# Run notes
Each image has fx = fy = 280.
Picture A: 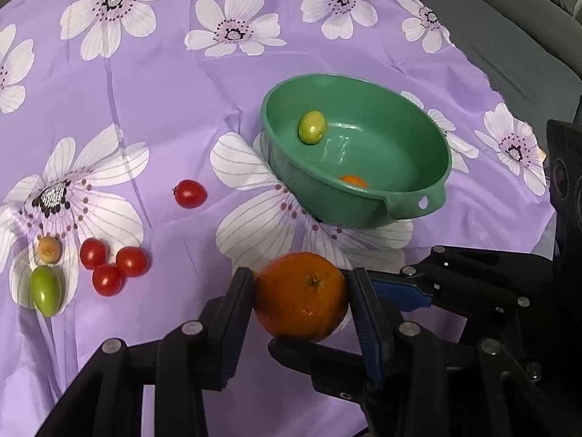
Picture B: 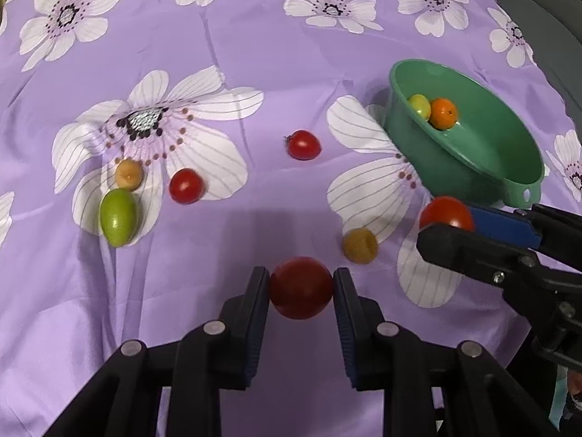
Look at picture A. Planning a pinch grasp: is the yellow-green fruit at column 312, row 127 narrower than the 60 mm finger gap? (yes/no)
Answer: yes
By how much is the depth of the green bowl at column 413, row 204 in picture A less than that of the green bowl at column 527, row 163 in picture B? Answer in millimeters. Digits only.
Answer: 40
